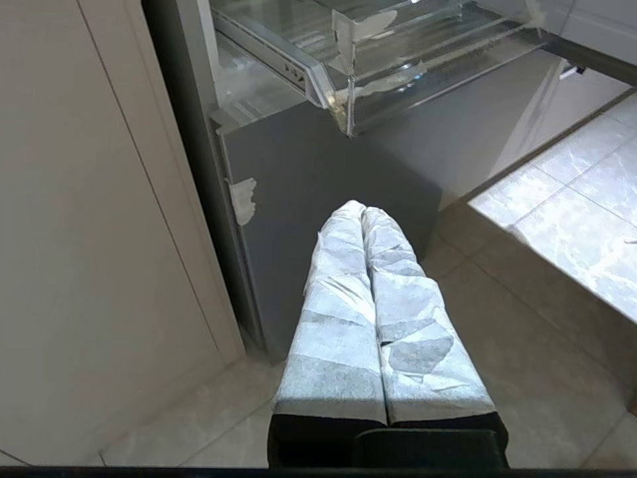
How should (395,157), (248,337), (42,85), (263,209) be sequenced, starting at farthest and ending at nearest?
1. (248,337)
2. (395,157)
3. (263,209)
4. (42,85)

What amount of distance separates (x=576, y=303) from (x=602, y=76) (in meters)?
0.896

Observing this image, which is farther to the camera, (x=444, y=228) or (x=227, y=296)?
(x=444, y=228)

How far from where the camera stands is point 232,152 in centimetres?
63.0

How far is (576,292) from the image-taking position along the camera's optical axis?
1.303 metres

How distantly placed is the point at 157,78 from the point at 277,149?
0.193 metres

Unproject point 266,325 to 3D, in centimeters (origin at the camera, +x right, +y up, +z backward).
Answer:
(-12.1, -19.8, -100.1)

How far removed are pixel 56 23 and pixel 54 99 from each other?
0.086 metres

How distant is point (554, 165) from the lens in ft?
5.522

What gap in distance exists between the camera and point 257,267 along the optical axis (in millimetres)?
841

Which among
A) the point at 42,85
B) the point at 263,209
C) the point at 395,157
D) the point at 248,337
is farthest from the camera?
the point at 248,337

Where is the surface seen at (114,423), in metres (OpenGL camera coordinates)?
(-0.469, -0.424, -0.994)

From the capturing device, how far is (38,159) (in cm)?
54.6

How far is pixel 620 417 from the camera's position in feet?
3.516

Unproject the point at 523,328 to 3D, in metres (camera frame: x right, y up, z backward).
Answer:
(0.580, -0.253, -1.229)

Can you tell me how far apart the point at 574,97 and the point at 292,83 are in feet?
4.649

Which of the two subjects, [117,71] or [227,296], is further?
[227,296]

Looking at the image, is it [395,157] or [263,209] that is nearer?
[263,209]

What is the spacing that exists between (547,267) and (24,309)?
1.367 metres

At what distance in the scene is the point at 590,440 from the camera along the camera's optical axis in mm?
1034

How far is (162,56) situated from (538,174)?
1484 mm

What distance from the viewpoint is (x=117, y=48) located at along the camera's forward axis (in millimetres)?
529

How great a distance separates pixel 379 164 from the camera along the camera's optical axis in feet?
2.910
